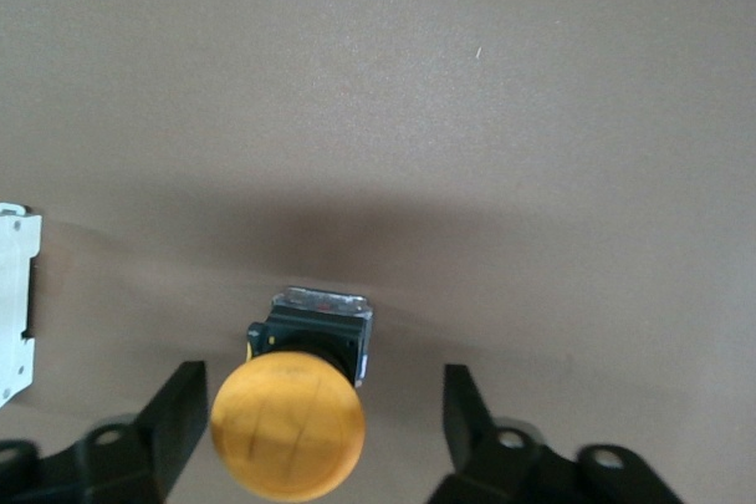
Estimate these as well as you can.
At which pixel can you see a yellow button, and how far away, in m?
column 287, row 427, 0.118 metres
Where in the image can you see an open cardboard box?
not found
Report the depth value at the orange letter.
not in frame
